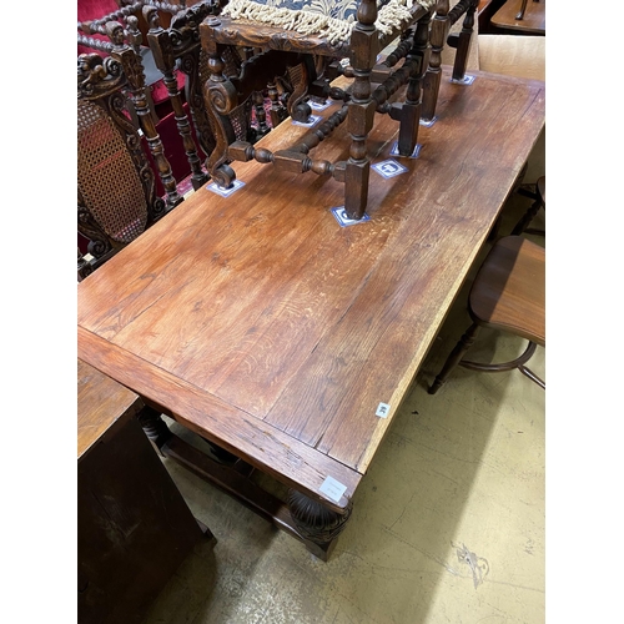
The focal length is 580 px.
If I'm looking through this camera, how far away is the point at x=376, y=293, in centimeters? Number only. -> 153.2
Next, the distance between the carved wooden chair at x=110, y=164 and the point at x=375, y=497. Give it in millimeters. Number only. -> 1425
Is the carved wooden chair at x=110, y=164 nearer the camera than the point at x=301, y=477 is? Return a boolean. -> false
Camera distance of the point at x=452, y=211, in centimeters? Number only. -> 175.1
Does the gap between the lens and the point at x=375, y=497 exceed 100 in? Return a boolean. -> false
